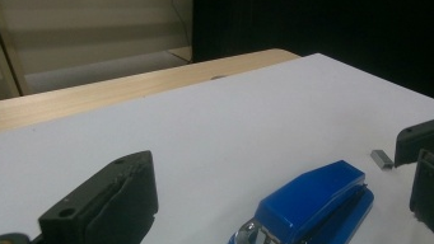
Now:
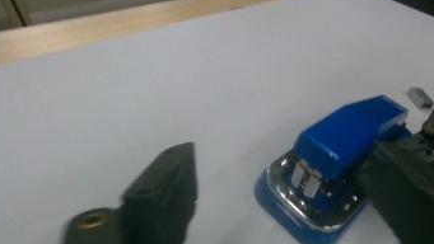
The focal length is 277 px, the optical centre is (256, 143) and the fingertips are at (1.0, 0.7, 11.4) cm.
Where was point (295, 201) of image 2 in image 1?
out of view
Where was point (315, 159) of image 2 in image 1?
[272, 226]
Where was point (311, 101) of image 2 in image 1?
[281, 165]
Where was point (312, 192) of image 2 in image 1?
out of view
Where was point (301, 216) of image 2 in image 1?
out of view
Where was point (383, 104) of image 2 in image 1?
[341, 169]
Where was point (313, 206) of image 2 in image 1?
out of view
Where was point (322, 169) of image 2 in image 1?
[279, 235]
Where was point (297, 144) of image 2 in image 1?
[257, 211]
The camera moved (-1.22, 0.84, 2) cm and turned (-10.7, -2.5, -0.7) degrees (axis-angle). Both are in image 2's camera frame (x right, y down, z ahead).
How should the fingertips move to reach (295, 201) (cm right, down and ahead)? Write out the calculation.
Same point in image 1: out of view, so can't triangulate
Estimated depth ~ 15.1 cm
Right of the camera = (x - centre x) * depth / focal length = (295 - 256) * 15.1 / 277 = 2.1 cm
Down from the camera = (y - centre y) * depth / focal length = (201 - 143) * 15.1 / 277 = 3.2 cm
From the fingertips = (right, down, depth) - fingertips = (2.1, 3.2, 15.1) - (1.0, 0.7, 11.4) = (1.1, 2.5, 3.7) cm
Between the fingers? no
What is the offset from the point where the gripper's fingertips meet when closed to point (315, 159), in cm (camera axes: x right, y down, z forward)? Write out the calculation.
Same point in image 1: (272, 226)
Lens distortion: small
Without the rotation = (272, 226) rotated by (10.7, 2.5, 0.7) degrees = (283, 172)
Parallax in x = 283 - 315 = -32 px
Pixels from centre = 283 - 256 = 27 px
Depth = (focal length * move right - pixels from centre * move ahead) / parallax = (277 * (-1.22) - 27 * 2) / (-32) = (-337.94 - 54) / (-32) = -391.94 / (-32) = 12.2 cm
Right of the camera = (x - centre x) * depth / focal length = (315 - 256) * 12.2 / 277 = 2.6 cm
Down from the camera = (y - centre y) * depth / focal length = (159 - 143) * 12.2 / 277 = 0.7 cm
From the fingertips = (right, down, depth) - fingertips = (2.6, 0.7, 12.2) - (1.0, 0.7, 11.4) = (1.6, 0.0, 0.8) cm
Between the fingers? maybe
